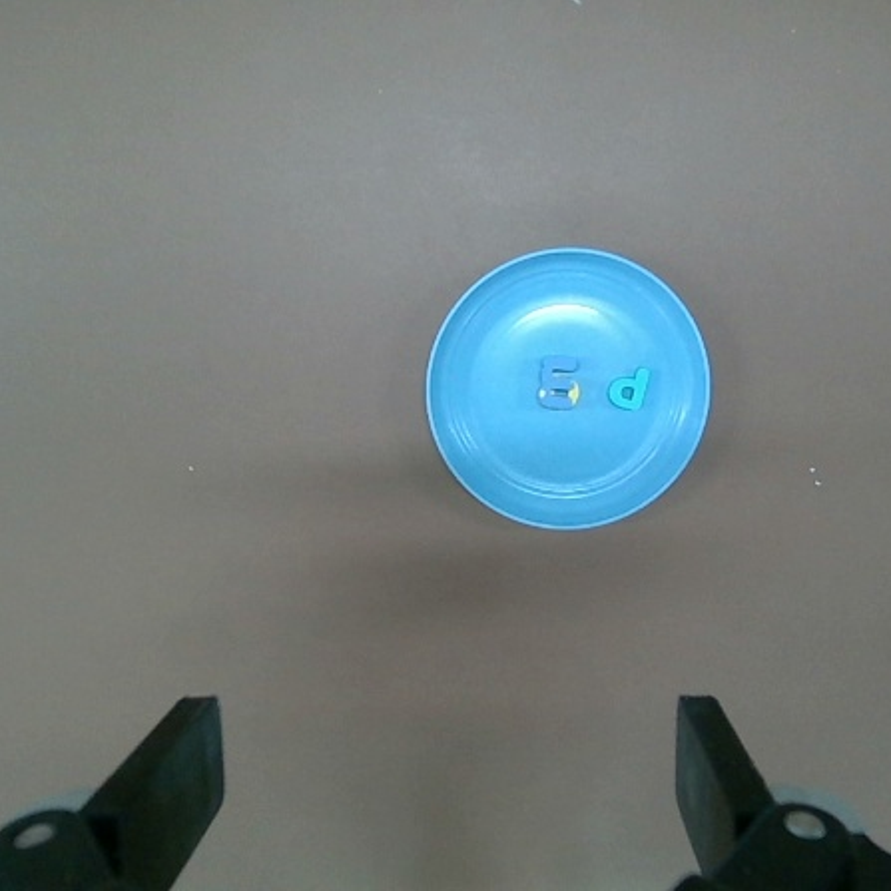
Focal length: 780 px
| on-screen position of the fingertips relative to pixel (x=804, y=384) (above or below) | below |
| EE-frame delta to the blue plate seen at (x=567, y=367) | right by 0.06 meters, up by 0.07 meters, forward by 0.39 meters |
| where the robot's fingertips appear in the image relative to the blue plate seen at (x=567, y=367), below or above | below |
